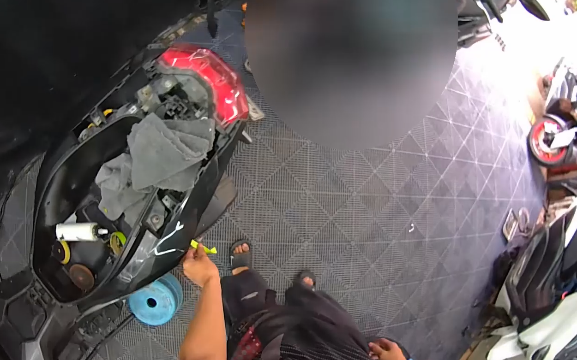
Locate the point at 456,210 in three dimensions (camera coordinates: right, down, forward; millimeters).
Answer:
(1229, 226, 1808)

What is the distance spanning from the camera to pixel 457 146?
187.5 centimetres

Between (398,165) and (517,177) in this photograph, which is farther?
(517,177)

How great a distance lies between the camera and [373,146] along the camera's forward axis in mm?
1659

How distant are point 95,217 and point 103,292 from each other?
26.2 cm

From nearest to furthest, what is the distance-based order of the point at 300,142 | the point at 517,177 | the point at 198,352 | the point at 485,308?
the point at 198,352
the point at 300,142
the point at 485,308
the point at 517,177

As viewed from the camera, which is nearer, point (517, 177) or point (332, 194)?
point (332, 194)

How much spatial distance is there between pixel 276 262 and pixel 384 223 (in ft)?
2.268

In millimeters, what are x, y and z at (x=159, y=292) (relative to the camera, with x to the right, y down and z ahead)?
(-583, 518, 1130)

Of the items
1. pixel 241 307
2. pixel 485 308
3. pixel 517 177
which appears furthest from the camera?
pixel 517 177

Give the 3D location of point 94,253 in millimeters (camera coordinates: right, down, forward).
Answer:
(-653, 254, 781)

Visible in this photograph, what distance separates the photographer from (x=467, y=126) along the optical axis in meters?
1.921

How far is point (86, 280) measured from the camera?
0.757 m

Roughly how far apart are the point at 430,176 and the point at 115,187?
1806 mm

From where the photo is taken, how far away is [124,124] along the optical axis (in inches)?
27.95

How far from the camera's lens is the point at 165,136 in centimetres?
54.2

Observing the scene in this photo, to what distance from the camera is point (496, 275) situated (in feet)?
5.854

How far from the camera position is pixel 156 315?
3.652 feet

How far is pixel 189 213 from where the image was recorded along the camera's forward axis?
0.764m

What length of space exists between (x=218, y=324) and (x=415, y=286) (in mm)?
1553

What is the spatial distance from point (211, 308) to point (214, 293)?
0.192 ft

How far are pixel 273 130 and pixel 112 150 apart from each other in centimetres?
94.7

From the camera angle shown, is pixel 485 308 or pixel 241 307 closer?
pixel 241 307
